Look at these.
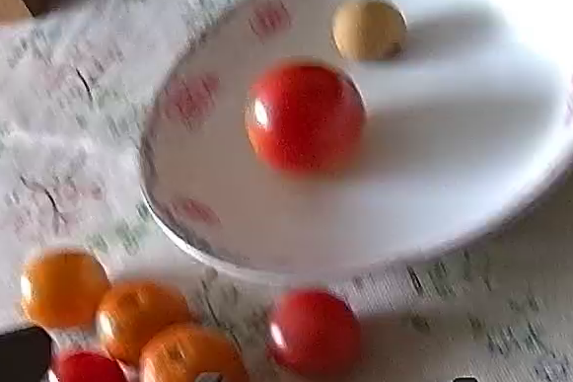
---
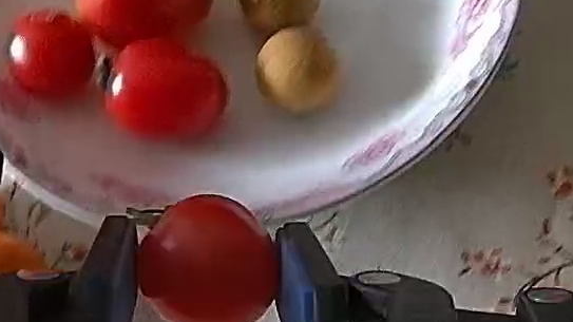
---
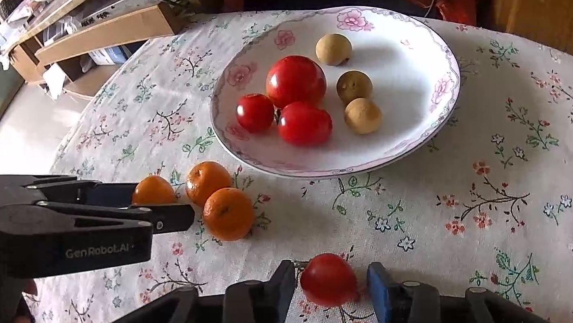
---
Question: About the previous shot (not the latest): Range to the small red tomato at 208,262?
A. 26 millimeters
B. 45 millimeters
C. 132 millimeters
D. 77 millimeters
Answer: C. 132 millimeters

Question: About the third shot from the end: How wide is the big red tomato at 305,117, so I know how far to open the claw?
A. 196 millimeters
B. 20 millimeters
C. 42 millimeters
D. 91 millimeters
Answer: C. 42 millimeters

